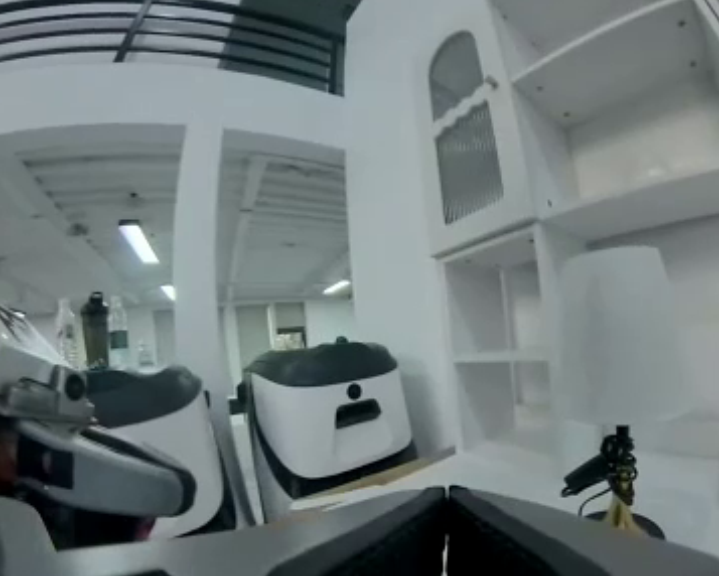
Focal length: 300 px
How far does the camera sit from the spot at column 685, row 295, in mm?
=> 379
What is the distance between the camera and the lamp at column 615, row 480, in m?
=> 0.219
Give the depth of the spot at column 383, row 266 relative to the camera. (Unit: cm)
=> 151.5
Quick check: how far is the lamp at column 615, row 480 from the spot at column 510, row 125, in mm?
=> 616
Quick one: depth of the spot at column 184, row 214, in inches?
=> 61.8
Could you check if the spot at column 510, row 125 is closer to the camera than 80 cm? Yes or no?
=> Yes.
